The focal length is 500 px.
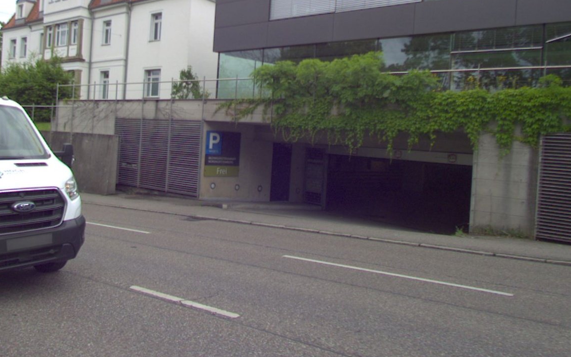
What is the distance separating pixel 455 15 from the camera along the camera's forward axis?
666 inches

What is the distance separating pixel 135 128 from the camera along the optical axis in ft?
58.6

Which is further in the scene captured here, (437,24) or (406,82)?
(437,24)

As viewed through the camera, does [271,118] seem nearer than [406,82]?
No

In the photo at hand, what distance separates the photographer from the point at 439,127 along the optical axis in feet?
40.6

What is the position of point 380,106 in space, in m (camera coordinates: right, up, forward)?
(2.35, 1.81, 13.16)

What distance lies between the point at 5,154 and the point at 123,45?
25.5 meters

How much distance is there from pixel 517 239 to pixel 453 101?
10.4 ft

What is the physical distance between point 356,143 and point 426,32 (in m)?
4.69

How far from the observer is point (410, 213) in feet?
68.9

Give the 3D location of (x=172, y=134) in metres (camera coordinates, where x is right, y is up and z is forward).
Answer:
(-3.90, 1.46, 16.96)

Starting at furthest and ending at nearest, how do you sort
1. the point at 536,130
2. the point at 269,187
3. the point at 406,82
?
the point at 269,187, the point at 406,82, the point at 536,130

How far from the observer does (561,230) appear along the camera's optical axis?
1124cm

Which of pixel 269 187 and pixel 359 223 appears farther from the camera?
pixel 269 187

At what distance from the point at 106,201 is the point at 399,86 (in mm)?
9543

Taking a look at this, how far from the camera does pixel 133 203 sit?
15.3 meters

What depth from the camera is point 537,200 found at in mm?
11422

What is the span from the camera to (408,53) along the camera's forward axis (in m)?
19.9

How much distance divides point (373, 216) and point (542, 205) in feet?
26.7

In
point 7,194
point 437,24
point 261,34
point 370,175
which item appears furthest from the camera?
point 370,175

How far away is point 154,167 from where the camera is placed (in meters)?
17.6

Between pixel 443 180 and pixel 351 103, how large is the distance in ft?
82.7

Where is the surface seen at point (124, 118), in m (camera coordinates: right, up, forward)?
(-6.12, 2.22, 18.33)
